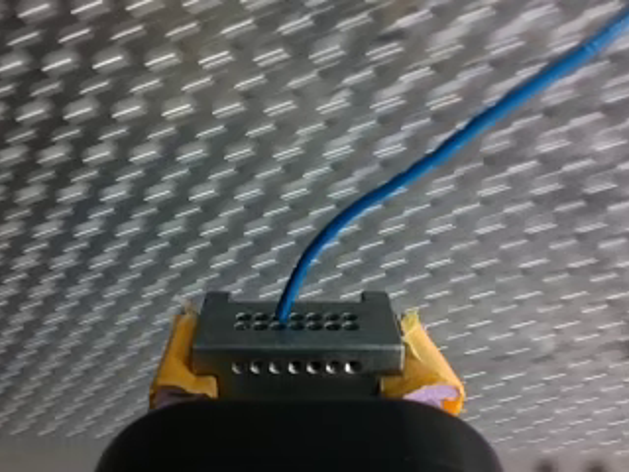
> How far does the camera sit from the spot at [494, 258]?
approx. 26.9cm
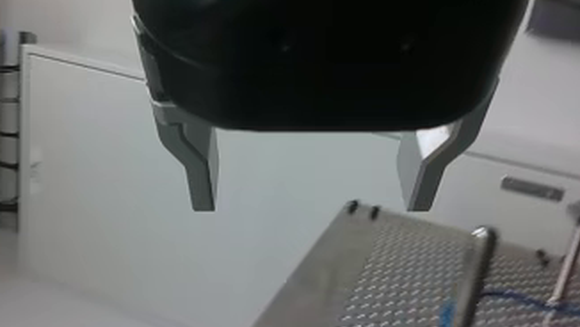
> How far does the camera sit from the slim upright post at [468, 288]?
approx. 26.3cm
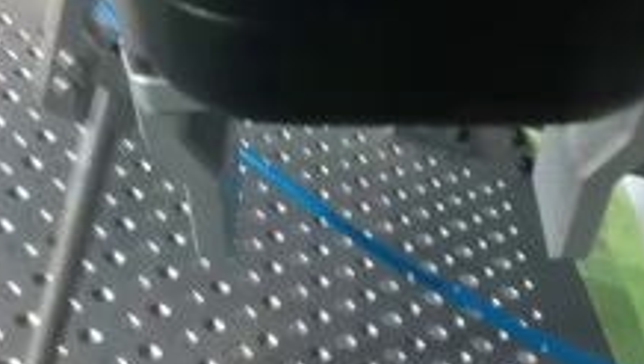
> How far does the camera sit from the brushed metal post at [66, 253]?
approx. 23.0cm
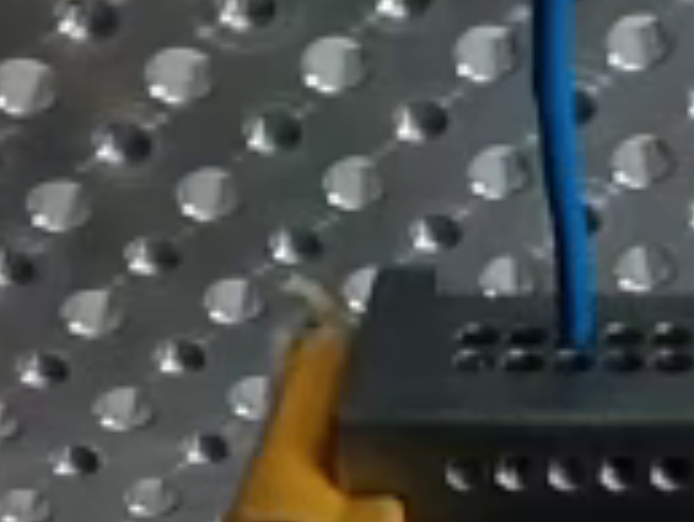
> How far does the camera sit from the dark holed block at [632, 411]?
approx. 11.3cm
